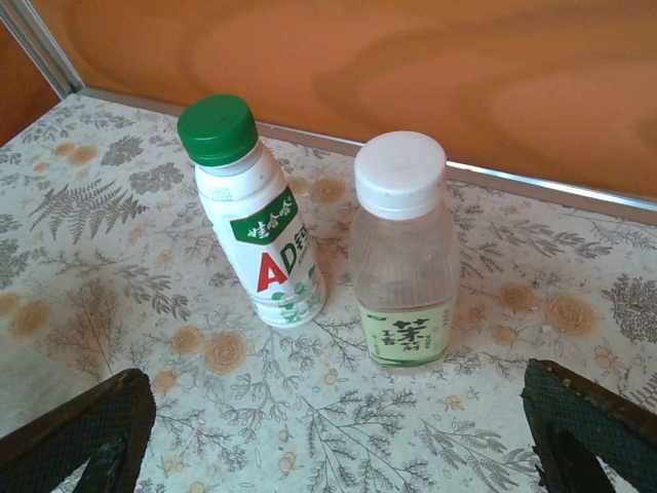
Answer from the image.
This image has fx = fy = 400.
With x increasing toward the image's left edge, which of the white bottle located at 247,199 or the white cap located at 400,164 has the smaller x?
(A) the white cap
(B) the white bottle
A
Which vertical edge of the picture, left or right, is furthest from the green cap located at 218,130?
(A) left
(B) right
B
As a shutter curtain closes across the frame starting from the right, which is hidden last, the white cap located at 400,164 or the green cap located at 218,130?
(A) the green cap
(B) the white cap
A
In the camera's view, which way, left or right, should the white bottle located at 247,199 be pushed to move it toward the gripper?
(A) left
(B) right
B
